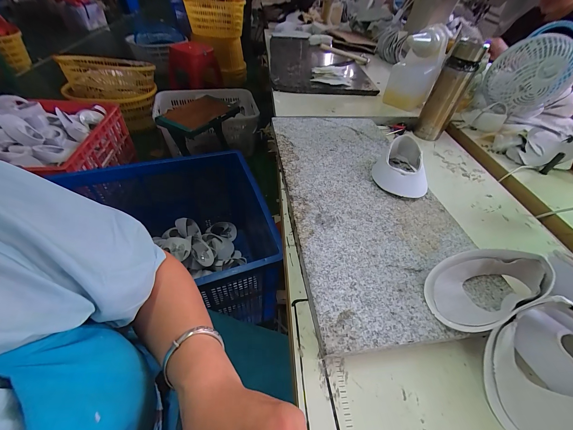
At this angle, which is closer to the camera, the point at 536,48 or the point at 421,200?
the point at 421,200

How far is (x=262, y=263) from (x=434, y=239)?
1.355ft

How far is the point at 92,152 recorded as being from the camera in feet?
3.787

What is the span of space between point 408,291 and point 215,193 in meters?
1.018

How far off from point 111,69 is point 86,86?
259 mm

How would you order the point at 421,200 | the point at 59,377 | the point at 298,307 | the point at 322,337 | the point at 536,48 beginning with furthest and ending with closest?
the point at 536,48, the point at 421,200, the point at 298,307, the point at 322,337, the point at 59,377

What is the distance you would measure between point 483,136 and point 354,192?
19.91 inches

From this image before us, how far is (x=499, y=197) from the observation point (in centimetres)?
54.1

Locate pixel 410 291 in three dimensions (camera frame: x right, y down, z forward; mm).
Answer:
(175, 108, 341)

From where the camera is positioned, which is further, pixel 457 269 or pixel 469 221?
pixel 469 221

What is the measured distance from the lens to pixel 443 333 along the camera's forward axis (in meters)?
0.305

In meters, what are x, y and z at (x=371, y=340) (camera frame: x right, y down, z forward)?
(0.103, 0.151, 0.293)

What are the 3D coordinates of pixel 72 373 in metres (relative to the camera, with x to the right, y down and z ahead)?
(-0.147, 0.109, 0.166)

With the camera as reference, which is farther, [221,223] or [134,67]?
[134,67]

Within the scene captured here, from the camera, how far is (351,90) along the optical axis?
82.8 cm

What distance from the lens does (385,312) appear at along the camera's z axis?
1.045ft

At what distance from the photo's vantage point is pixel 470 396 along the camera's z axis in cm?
28.4

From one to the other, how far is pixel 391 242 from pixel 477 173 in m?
0.390

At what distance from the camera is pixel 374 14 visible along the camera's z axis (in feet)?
4.164

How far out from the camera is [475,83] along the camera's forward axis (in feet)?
2.623

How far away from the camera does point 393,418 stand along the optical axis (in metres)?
0.264

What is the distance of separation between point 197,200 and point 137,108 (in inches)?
39.87

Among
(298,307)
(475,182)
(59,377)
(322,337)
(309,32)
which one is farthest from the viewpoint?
(309,32)
